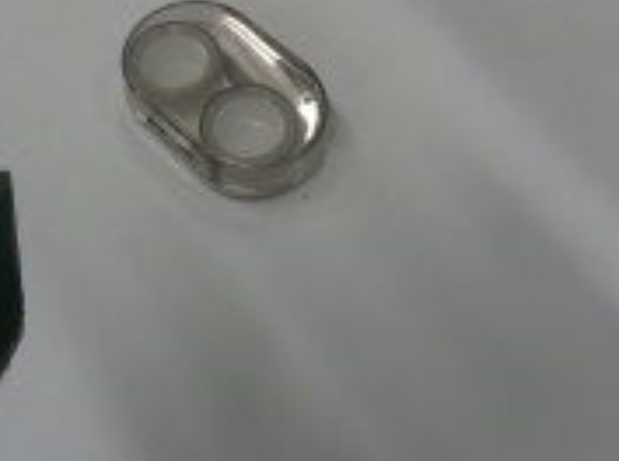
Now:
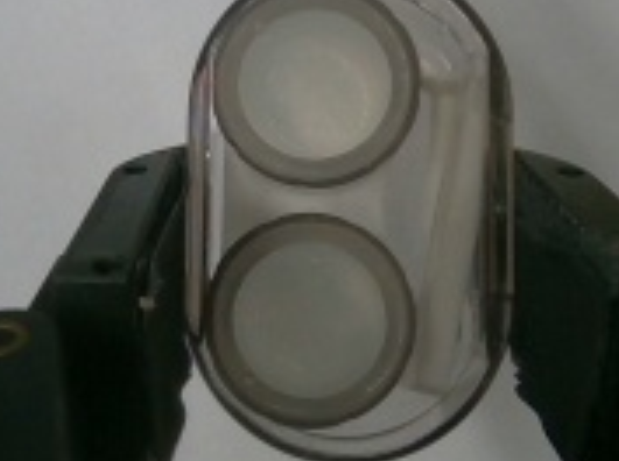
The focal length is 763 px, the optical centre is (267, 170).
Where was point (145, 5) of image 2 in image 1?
out of view
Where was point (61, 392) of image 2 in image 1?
on the gripper
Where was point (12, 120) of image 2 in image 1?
out of view
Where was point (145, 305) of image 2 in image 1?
on the gripper
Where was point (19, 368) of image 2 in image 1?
on the gripper
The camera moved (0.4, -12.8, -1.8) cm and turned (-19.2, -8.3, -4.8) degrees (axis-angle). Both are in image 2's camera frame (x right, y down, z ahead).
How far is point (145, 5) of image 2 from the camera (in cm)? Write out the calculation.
Match in image 1: out of view, so can't triangulate
Estimated depth ≈ 25.2 cm
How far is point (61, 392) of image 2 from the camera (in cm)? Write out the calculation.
Match in image 1: it moves with the camera, so can't triangulate
Estimated depth ≈ 6.3 cm
